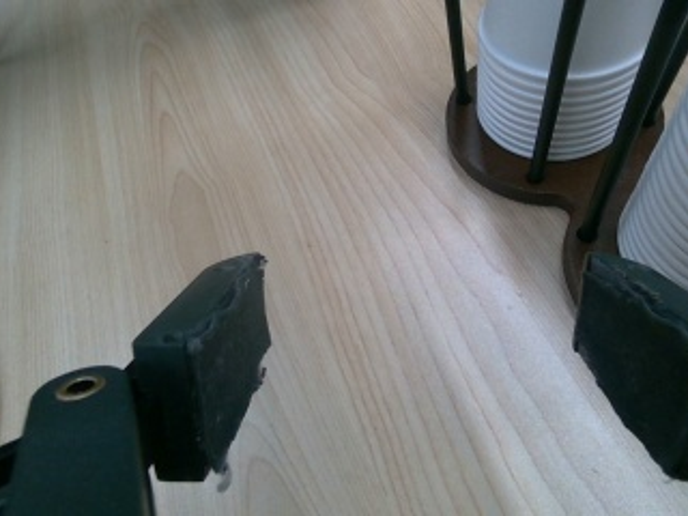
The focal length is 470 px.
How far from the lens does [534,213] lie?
218 millimetres

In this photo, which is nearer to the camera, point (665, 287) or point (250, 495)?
point (665, 287)

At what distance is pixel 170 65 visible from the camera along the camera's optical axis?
1.136ft

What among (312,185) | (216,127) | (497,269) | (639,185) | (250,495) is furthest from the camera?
(216,127)

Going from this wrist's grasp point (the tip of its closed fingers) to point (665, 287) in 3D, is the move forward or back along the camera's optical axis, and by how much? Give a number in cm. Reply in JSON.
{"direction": "back", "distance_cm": 3.4}

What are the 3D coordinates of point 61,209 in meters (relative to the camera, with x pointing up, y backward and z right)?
(0.029, -0.295, -0.169)

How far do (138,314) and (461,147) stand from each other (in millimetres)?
184

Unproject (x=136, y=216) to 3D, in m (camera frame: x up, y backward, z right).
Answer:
(0.024, -0.278, -0.118)

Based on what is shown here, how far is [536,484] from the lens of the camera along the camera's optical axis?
0.164 meters

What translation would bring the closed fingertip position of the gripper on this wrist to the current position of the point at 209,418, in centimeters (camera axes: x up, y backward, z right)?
(-1.8, 3.8, -3.9)

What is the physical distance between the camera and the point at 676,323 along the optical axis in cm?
6.6

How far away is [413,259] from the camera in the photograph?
222mm

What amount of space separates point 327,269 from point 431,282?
51 millimetres

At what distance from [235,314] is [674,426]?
0.072 m

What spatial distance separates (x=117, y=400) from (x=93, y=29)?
0.424 metres

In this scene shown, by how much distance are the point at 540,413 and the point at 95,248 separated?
0.802 feet

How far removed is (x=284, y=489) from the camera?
185 mm

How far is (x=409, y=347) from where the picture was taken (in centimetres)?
20.1

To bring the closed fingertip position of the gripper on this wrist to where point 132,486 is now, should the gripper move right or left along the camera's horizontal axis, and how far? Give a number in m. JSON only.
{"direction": "left", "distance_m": 0.041}

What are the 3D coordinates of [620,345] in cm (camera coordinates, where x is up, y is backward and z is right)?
(-1.6, -8.0, 5.0)

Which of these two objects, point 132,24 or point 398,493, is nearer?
point 398,493

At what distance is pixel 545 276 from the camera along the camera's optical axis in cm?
20.2

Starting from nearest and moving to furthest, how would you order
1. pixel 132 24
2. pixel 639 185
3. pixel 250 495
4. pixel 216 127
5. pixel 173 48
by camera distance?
pixel 639 185
pixel 250 495
pixel 216 127
pixel 173 48
pixel 132 24

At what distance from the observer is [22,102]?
1.190ft

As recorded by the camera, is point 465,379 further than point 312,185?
No

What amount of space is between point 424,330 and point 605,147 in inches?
4.87

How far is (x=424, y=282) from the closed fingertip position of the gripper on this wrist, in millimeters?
105
